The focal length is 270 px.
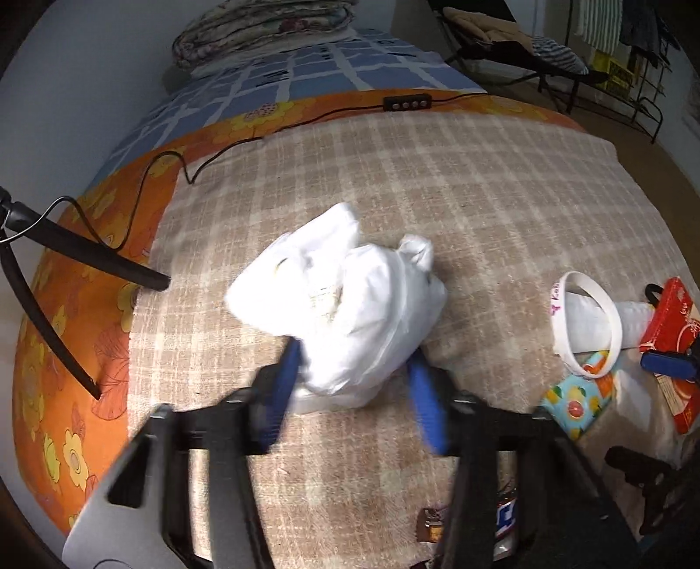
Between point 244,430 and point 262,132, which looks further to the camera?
point 262,132

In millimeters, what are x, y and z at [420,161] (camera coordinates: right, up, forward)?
(61, 103, 220)

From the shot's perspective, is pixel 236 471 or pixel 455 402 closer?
pixel 236 471

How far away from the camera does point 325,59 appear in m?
0.561

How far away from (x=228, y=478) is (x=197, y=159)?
1.151 feet

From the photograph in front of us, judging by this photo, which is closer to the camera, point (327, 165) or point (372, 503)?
point (372, 503)

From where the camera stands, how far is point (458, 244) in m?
0.172

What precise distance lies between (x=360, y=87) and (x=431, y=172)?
32.1cm

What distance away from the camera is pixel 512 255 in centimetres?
16.4

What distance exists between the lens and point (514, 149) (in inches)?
9.14

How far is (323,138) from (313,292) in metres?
0.198

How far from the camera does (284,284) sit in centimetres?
11.3

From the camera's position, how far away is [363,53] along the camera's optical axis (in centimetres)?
56.9

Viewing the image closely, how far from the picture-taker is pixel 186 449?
5.7cm

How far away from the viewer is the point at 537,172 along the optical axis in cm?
21.3

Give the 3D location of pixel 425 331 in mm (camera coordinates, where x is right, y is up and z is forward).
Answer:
(29, -21, 102)

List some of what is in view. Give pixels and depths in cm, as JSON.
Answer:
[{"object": "white plastic bag", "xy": [350, 302], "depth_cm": 8.9}, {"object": "plaid blanket", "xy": [438, 184], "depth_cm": 20.4}]

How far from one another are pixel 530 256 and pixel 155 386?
0.277 m
